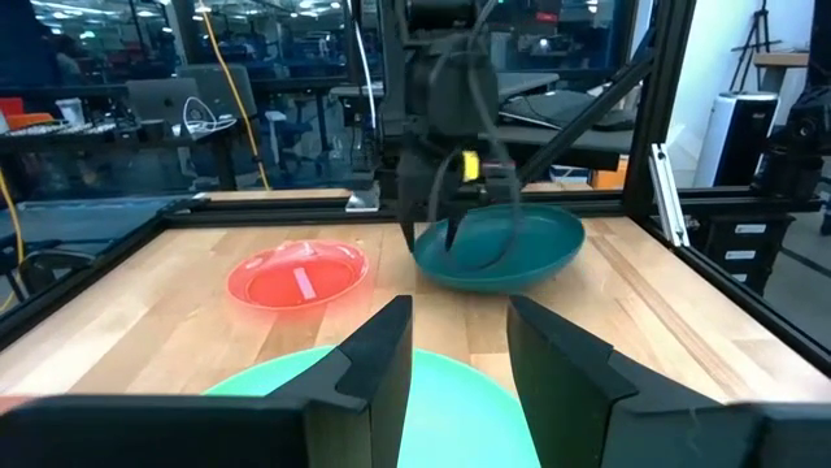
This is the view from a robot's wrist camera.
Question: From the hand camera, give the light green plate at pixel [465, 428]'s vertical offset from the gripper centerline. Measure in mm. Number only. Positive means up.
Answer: -161

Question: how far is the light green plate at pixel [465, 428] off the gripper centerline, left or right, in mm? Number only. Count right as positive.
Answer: 21

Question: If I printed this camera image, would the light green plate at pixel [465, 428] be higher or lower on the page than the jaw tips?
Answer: lower

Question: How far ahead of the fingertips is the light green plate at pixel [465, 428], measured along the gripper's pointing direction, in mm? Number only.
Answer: 125

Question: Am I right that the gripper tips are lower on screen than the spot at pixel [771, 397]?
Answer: no

